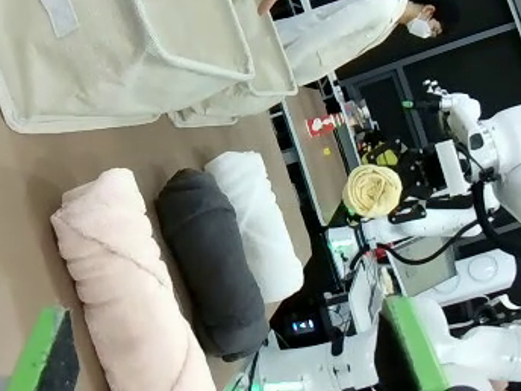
Input: What is the maximum extent of the grey towel at column 197, row 215 (m)? Format: JSON
Output: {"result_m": 0.205}
Input: Looking at the grey towel at column 197, row 215, how wide is it (m)? Format: JSON
Output: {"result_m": 0.067}
Input: Estimate the true distance between the grey towel at column 197, row 215 and the pale pink towel at column 150, row 352. [m] Format: JSON
Output: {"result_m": 0.194}
